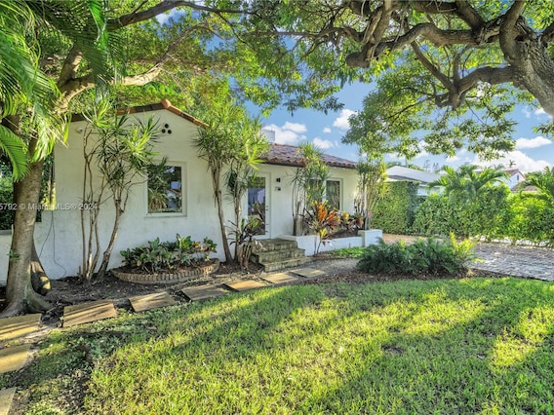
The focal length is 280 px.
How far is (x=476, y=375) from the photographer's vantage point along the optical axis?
3.18m

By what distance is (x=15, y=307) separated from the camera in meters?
5.19

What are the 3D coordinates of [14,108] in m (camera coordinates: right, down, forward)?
(-2.76, -1.04, 3.00)

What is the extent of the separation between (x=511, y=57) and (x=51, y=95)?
7040 mm

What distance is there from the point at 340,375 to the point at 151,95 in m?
11.0

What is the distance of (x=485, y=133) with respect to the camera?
32.4ft

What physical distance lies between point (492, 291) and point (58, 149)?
10709mm

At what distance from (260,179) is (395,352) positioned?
7.86 meters

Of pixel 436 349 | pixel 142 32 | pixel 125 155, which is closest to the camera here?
pixel 436 349

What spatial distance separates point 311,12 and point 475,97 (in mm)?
7262

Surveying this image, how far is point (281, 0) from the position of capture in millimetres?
5110

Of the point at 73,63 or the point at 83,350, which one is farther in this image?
the point at 73,63

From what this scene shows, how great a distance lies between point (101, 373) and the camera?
3290mm

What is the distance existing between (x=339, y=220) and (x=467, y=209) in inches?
272

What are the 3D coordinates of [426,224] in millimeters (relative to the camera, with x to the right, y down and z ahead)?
(8435, 964, 15350)

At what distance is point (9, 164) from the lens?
7.44 m

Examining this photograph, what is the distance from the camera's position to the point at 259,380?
315 cm

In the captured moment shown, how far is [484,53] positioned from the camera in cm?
803

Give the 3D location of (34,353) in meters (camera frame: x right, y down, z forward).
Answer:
(-3.31, 2.00, 3.89)

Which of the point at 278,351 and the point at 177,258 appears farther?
the point at 177,258

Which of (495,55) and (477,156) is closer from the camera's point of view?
(495,55)

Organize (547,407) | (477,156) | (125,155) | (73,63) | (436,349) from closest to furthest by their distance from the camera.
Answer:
(547,407), (436,349), (73,63), (125,155), (477,156)

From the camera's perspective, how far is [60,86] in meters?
4.89
